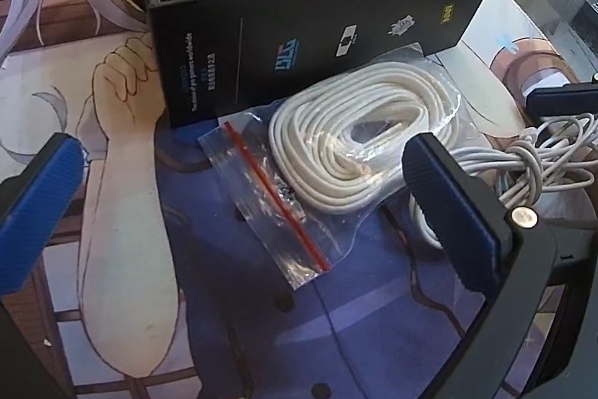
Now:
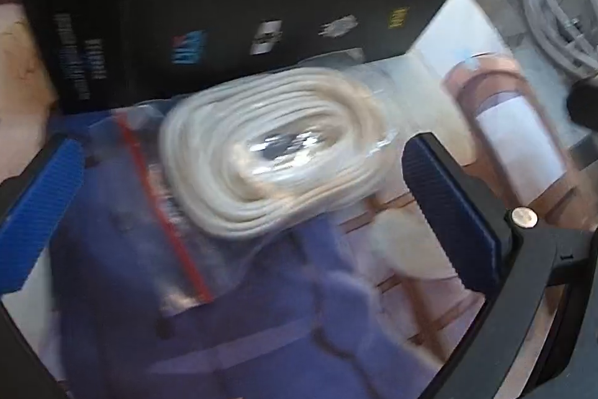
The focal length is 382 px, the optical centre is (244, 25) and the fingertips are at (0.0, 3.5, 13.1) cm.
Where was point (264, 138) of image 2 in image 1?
[355, 126]
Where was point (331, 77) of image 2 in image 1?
[401, 69]
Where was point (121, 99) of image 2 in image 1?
[226, 107]
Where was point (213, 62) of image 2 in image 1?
[304, 67]
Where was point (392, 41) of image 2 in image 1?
[444, 34]
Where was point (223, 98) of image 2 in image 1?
[316, 97]
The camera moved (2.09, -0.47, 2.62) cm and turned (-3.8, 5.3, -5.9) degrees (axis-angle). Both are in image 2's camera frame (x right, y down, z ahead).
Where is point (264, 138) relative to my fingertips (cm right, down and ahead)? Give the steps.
Match in image 1: (355, 126)
Lens distortion: too large to triangulate
Depth ≈ 13.1 cm
Right of the camera = (x - centre x) · depth / focal length = (264 - 244) · 13.1 / 382 = 0.7 cm
Down from the camera = (y - centre y) · depth / focal length = (138 - 25) · 13.1 / 382 = 3.9 cm
From the fingertips = (right, down, depth) - fingertips = (0.7, 3.9, 13.1) - (0.0, 3.5, 13.1) = (0.7, 0.4, 0.0) cm
Between the fingers? yes
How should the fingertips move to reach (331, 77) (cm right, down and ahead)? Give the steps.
Match in image 1: (401, 69)
Lens distortion: too large to triangulate
Depth ≈ 14.5 cm
Right of the camera = (x - centre x) · depth / focal length = (331 - 244) · 14.5 / 382 = 3.3 cm
Down from the camera = (y - centre y) · depth / focal length = (77 - 25) · 14.5 / 382 = 2.0 cm
From the fingertips = (right, down, depth) - fingertips = (3.3, 2.0, 14.5) - (0.0, 3.5, 13.1) = (3.3, -1.5, 1.4) cm
Between the fingers? no
